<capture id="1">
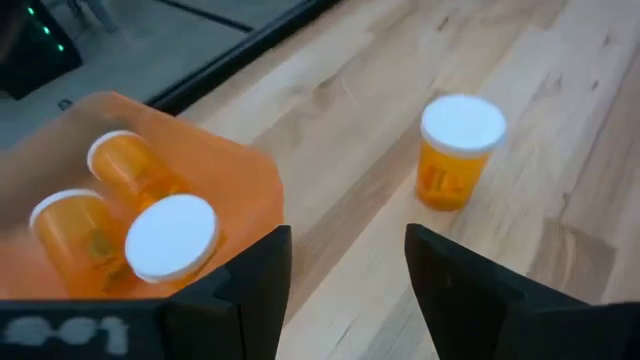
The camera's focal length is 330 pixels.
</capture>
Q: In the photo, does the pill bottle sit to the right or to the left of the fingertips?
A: Right.
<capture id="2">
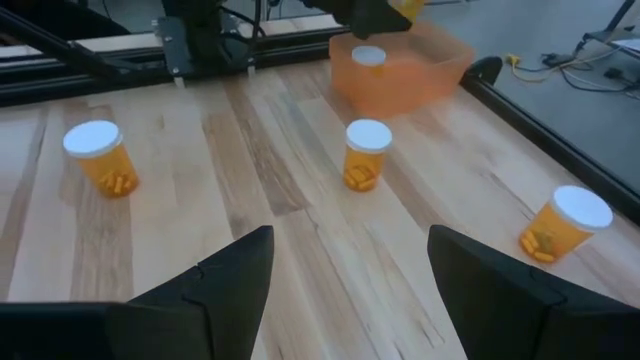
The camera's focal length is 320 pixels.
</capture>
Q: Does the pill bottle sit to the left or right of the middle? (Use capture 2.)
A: Left.
